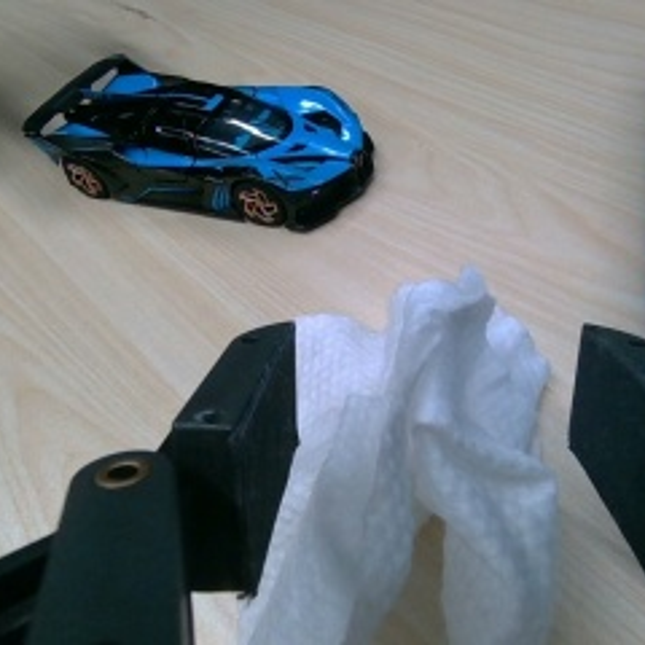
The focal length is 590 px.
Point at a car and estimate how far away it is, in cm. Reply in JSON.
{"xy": [253, 154], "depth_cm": 23.4}
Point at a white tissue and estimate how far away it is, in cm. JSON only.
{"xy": [420, 393], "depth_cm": 11.4}
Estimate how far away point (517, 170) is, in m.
0.24
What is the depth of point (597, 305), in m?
0.19
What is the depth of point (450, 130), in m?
0.27
